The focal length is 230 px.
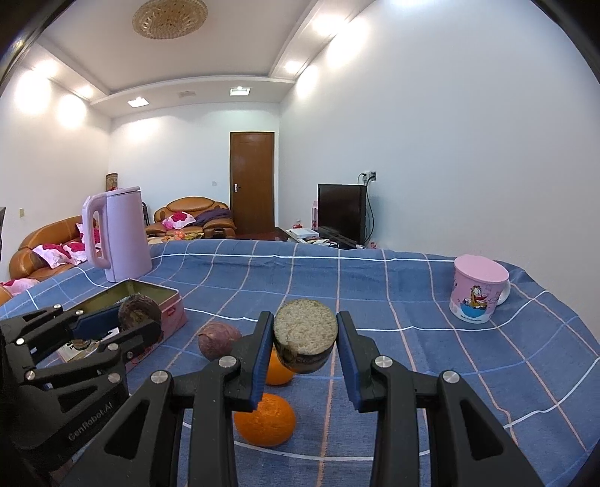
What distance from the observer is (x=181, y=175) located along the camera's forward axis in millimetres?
3660

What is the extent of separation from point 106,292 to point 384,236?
1.617 m

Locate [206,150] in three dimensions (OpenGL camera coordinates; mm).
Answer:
(-1803, 2003, -3704)

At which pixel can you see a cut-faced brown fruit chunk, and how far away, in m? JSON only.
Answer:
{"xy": [304, 339], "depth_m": 0.105}

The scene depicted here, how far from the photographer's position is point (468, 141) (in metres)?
0.808

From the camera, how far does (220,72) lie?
2500 mm

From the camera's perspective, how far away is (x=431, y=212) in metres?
1.142

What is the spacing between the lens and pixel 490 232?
2.597ft

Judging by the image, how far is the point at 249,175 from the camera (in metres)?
4.151

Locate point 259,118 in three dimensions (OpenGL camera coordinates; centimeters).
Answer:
(-85.0, 273.0, -388.0)

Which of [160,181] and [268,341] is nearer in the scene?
[268,341]

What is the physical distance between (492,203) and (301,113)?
291.8 cm

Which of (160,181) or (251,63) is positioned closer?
(251,63)

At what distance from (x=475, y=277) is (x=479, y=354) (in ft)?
0.365

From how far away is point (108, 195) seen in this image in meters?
0.358

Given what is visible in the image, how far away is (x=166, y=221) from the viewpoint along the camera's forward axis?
10.061 ft

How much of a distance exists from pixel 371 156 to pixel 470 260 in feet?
5.026

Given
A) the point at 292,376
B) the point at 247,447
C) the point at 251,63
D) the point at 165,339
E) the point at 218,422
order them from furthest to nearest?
the point at 251,63 → the point at 165,339 → the point at 292,376 → the point at 247,447 → the point at 218,422
